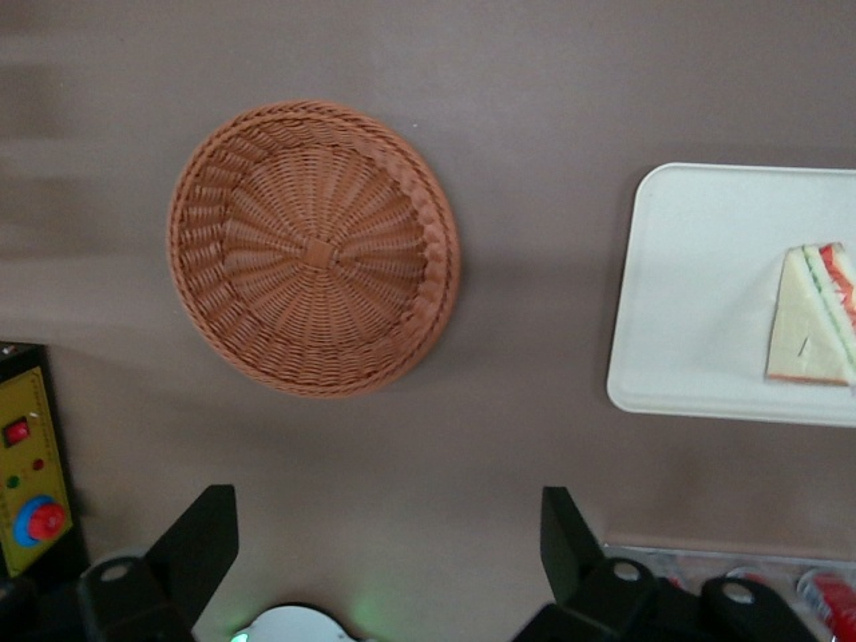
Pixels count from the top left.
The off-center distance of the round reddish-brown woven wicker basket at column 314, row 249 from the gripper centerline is 10.8 cm left.
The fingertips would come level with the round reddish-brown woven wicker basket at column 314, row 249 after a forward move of 39.9 cm.
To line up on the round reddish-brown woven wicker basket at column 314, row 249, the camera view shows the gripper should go up.
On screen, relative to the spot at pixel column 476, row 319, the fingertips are lower.
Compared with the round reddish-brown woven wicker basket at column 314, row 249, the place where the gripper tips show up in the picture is lower.
